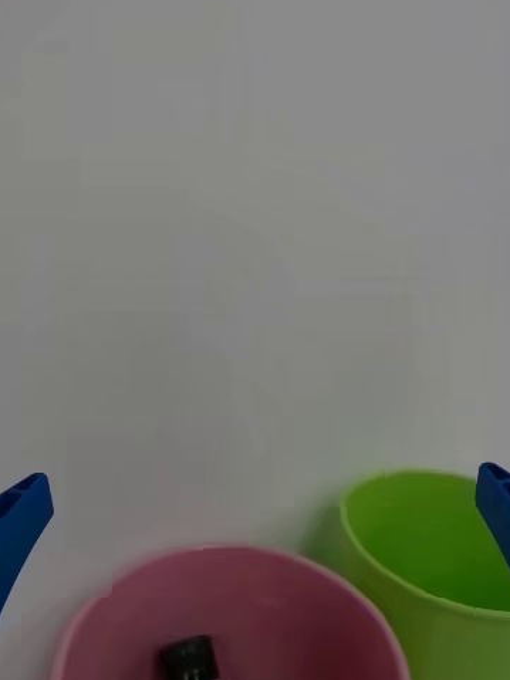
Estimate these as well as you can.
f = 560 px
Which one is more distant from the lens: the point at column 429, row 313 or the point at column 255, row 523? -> the point at column 429, row 313
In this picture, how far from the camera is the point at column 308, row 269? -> 13.9 in
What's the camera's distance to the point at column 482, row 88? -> 16.4 in
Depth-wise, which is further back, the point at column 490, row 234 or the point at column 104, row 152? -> the point at column 490, row 234
